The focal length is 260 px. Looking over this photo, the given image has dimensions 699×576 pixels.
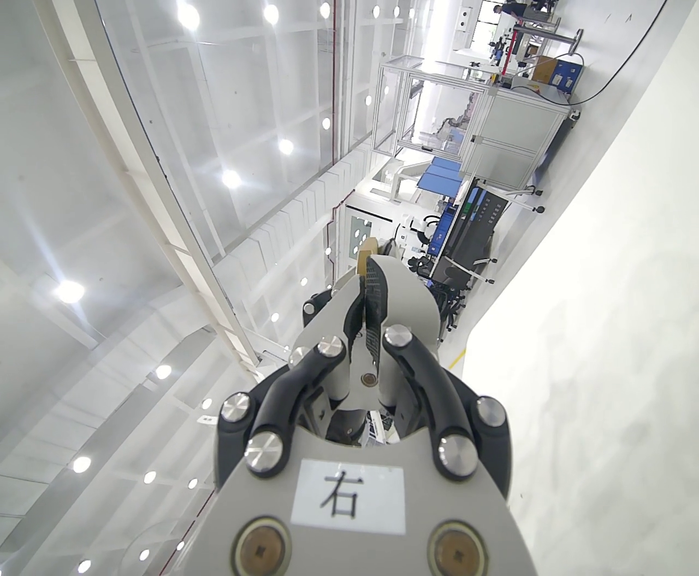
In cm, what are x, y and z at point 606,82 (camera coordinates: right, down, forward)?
(195.0, -143.6, 177.5)

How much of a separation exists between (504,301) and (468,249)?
295.8cm

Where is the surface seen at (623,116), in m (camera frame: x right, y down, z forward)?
(1.670, -0.944, 1.432)

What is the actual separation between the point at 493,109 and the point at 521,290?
2834 mm

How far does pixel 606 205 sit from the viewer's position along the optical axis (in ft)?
0.90

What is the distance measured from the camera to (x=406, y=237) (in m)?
4.51

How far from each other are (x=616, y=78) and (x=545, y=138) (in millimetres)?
772

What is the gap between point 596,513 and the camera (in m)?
0.15

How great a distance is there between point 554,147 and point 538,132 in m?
0.34

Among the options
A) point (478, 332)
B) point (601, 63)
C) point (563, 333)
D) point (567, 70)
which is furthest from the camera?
point (567, 70)

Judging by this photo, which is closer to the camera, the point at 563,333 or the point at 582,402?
the point at 582,402

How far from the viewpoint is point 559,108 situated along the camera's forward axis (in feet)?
7.23

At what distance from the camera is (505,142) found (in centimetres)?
258.5

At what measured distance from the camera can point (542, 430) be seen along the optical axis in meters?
0.25

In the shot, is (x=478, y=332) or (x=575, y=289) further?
(x=478, y=332)

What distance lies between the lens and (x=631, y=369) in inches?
6.95

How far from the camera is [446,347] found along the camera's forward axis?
424.3cm

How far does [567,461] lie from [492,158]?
3.18 meters

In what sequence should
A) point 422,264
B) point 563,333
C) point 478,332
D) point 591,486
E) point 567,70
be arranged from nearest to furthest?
point 591,486 → point 563,333 → point 478,332 → point 567,70 → point 422,264

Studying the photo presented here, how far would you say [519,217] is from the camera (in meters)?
2.95

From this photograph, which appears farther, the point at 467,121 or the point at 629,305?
the point at 467,121

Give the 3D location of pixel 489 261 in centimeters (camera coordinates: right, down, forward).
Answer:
(179.3, -13.2, 332.2)

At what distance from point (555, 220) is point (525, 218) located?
80.7 centimetres
